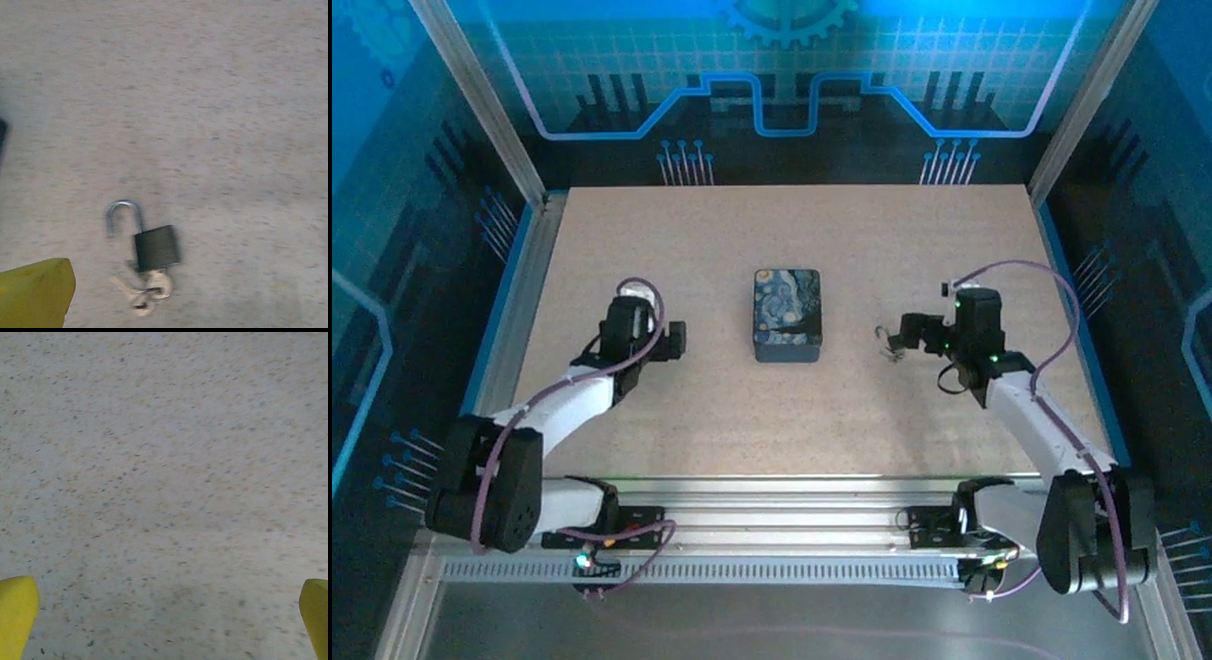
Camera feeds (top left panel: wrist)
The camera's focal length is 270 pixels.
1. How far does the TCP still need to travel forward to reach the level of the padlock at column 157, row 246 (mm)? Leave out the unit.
85
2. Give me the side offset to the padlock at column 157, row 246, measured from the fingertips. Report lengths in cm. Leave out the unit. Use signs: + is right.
-3.7
